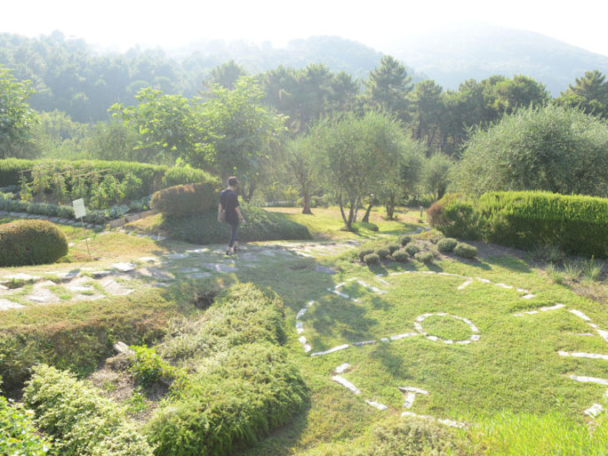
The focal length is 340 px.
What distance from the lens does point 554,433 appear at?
3.09 meters

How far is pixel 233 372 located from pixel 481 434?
2.79 metres

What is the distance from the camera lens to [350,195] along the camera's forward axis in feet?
64.9

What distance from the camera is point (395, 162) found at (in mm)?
20062

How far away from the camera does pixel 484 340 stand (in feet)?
18.7

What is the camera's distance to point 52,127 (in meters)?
64.4

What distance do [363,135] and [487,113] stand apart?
40.1 metres

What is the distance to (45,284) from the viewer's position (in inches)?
237

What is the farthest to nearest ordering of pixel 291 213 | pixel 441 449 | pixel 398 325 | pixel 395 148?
pixel 291 213 > pixel 395 148 > pixel 398 325 > pixel 441 449

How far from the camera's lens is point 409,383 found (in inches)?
184

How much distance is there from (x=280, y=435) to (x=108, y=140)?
37.8 metres

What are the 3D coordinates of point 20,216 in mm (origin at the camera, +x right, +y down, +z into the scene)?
(-11986, -489, 14368)

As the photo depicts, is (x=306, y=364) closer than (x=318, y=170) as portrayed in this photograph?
Yes

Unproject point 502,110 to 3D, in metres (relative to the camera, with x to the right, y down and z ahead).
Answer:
(26.84, -15.85, 45.96)

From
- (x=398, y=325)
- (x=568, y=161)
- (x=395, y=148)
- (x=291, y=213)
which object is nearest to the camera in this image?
(x=398, y=325)

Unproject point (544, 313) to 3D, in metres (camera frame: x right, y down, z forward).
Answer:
(4.59, 1.63, 6.50)

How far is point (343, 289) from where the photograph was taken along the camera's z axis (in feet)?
26.8

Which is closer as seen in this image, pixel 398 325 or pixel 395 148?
pixel 398 325

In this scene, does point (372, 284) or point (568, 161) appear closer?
point (372, 284)

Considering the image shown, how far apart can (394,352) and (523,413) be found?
202 centimetres

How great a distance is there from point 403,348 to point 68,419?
4.50 metres

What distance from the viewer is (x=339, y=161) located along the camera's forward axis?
19.1m

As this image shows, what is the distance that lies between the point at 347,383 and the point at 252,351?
1.38 m
